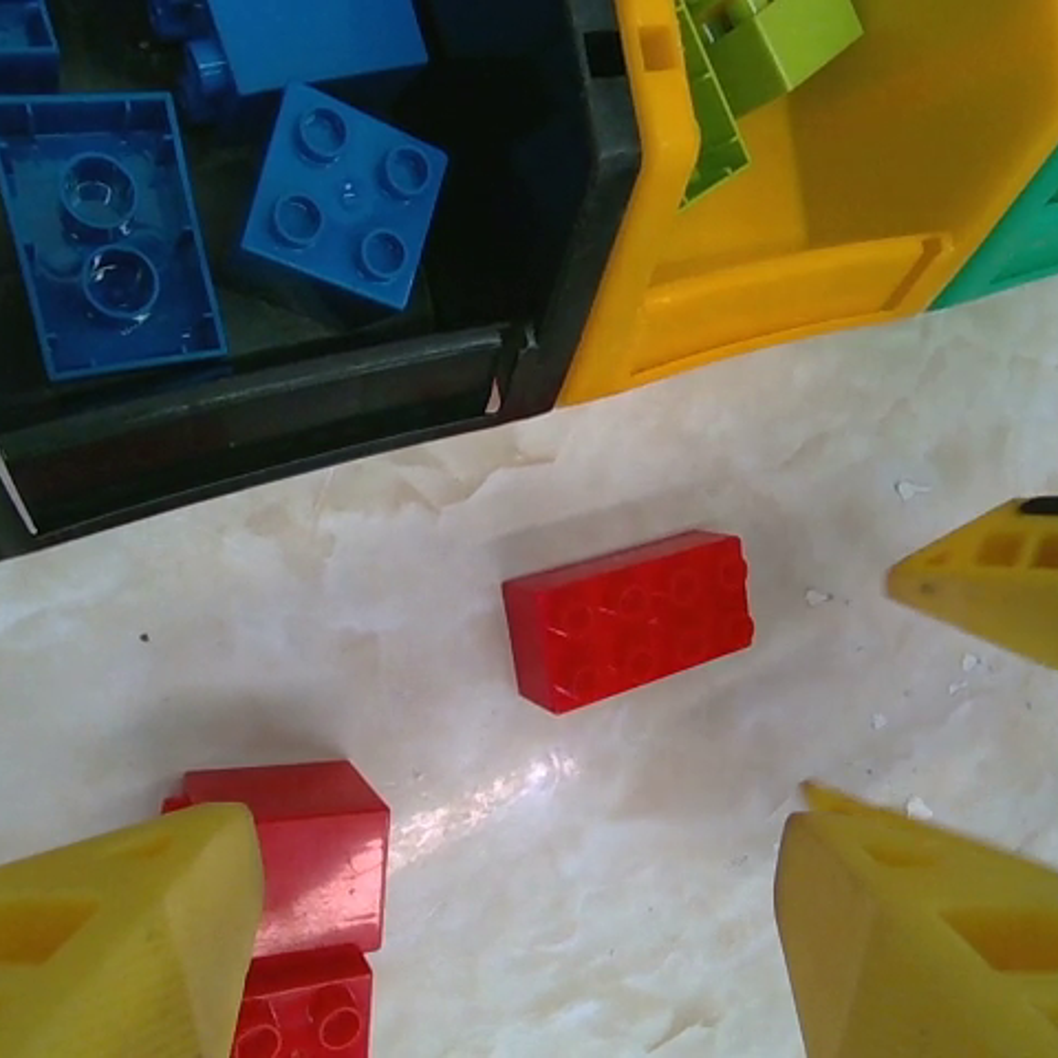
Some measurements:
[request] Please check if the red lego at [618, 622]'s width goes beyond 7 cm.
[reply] No
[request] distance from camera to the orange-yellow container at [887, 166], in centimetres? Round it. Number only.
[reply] 23
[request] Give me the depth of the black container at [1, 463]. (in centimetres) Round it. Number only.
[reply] 13
